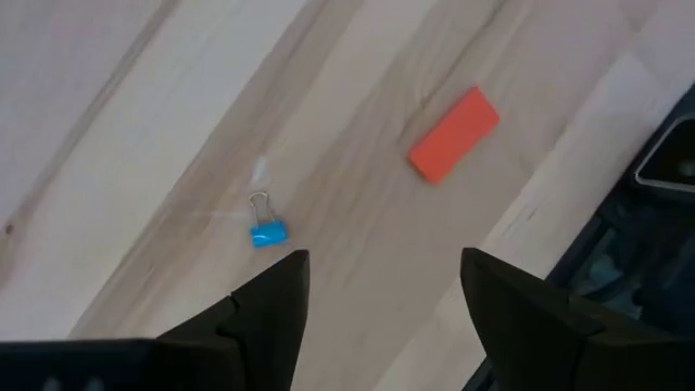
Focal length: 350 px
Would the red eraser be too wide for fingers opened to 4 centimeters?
No

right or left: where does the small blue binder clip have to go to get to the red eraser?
right

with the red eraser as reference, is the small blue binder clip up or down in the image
down

